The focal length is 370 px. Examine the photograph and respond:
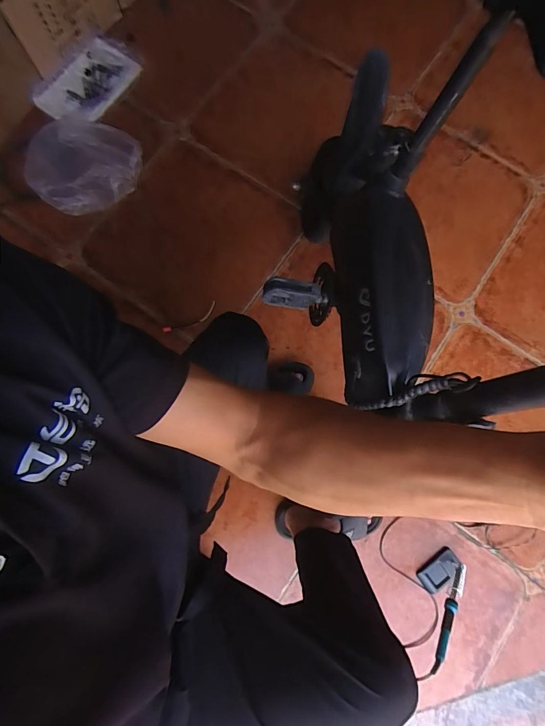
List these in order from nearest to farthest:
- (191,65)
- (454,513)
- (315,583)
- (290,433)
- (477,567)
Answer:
1. (454,513)
2. (290,433)
3. (315,583)
4. (477,567)
5. (191,65)

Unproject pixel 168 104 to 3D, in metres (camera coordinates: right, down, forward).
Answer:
(-0.343, -0.849, 1.201)

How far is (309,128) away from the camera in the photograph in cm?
108.9

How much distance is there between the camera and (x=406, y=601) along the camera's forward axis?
877 millimetres

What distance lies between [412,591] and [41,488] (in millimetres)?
943

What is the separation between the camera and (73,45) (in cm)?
105.6

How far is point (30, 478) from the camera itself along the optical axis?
0.210 m

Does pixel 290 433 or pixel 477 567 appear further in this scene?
pixel 477 567

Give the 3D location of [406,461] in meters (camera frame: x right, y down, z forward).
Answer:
(0.085, 0.062, 0.231)

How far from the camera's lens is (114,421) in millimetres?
267

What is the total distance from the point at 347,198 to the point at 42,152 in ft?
2.677

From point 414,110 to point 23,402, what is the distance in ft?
4.567

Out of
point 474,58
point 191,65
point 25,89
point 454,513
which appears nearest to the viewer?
point 454,513

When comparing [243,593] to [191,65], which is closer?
[243,593]

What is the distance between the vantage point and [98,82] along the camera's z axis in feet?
3.442

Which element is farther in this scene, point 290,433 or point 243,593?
point 243,593

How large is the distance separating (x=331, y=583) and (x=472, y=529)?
0.464 metres

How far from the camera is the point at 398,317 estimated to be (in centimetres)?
54.4

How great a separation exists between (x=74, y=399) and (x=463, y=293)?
3.459ft

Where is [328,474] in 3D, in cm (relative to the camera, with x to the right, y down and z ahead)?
(4.0, 8.0, 26.1)

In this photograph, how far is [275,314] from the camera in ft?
3.230

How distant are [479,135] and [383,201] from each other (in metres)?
0.770

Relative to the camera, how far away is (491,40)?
42.7cm
